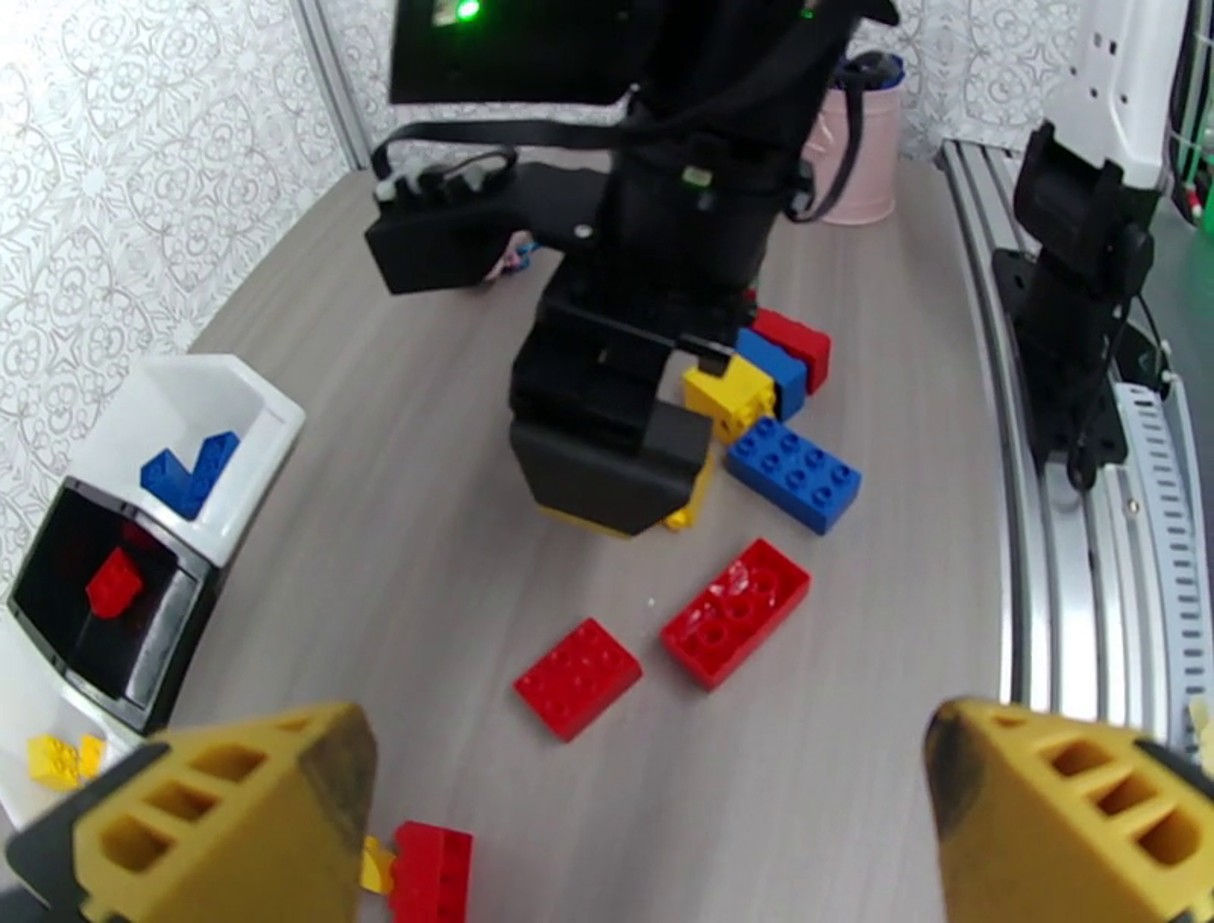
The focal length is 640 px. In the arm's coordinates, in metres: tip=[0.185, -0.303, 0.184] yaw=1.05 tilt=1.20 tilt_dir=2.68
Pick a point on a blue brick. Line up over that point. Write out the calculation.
Blue brick: pixel (792, 474)
Where the gripper would land: (704, 835)
Offset right in the image ≈ 0.053 m
Offset up in the image ≈ 0.164 m
Image right, in the arm's axes = (cos(yaw), sin(yaw)) = (cos(1.05), sin(1.05)) = (0.498, 0.867)
Image up, in the arm's axes = (-sin(yaw), cos(yaw)) = (-0.867, 0.498)
Move = offset right × image right + offset up × image up = 0.053 × (0.498, 0.867) + 0.164 × (-0.867, 0.498) = (-0.116, 0.128) m
Goal = tip + move = (0.185, -0.303) + (-0.116, 0.128) = (0.069, -0.175) m
Length of the move = √((-0.116)² + 0.128²) = 0.173 m
Lined up already (within 0.02 m)? 0.173 ≥ 0.02, so no
